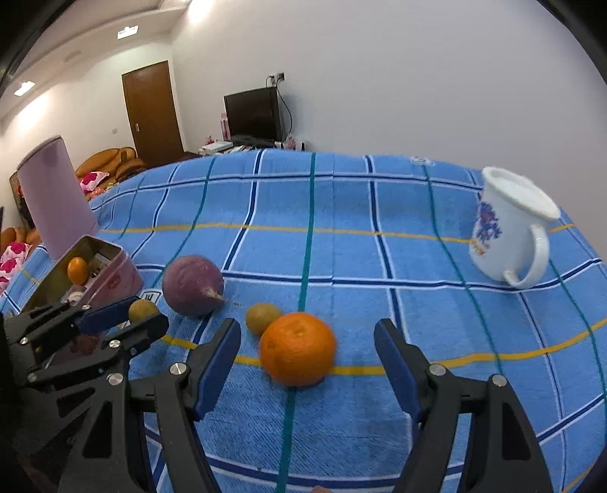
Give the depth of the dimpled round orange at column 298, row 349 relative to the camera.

12.3 centimetres.

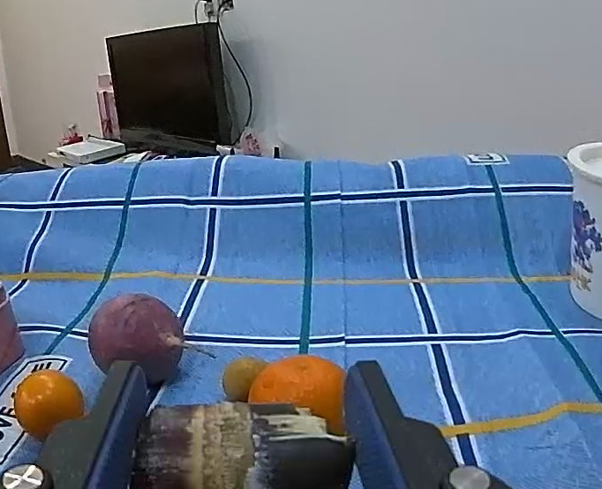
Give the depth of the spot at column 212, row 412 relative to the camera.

11.0 centimetres.

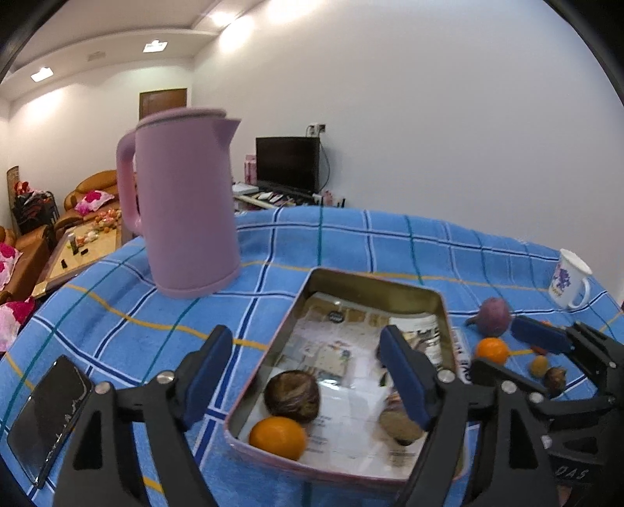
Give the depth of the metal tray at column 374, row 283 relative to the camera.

25.5 centimetres.

